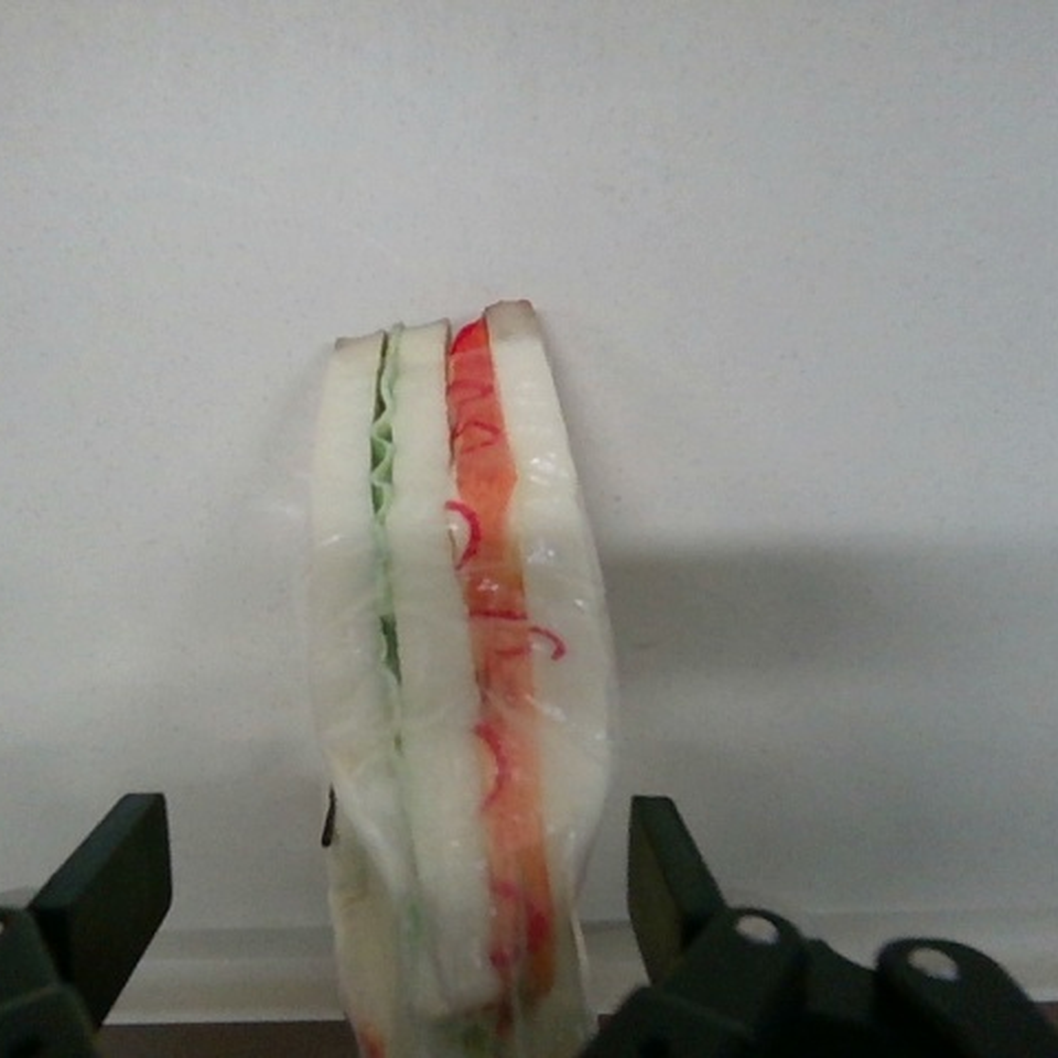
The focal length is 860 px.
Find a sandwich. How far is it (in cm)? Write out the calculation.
Position in the image: (452, 662)
Edge pixels: (314, 691), (613, 676)
Size in the image = √((613 − 314)² + (691 − 676)²) = 299 px
Real size ≈ 5.3 cm
Depth = focal length × real size / size in the image = 860 × 5.3 / 299 = 15.2 cm
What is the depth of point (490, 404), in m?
0.171
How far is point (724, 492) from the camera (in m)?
0.202
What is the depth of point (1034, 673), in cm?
20.7
